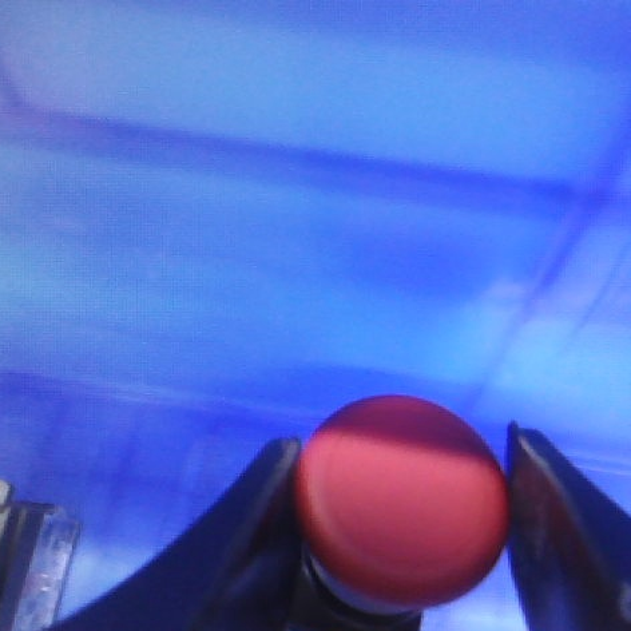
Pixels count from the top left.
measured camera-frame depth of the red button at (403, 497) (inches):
3.9
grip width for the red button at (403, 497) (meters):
0.033
